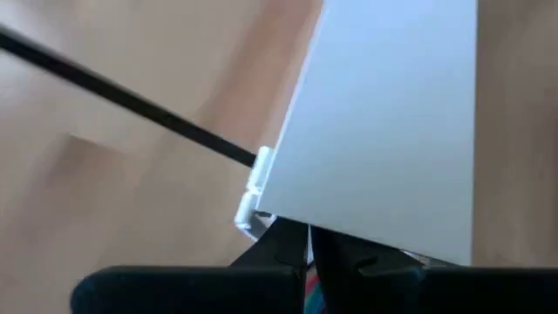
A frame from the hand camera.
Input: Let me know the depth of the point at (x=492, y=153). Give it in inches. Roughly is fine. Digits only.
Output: 6
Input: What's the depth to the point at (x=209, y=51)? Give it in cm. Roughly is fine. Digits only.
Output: 15
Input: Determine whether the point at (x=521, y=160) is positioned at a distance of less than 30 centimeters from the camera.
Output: yep
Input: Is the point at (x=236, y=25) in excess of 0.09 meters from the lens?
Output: yep
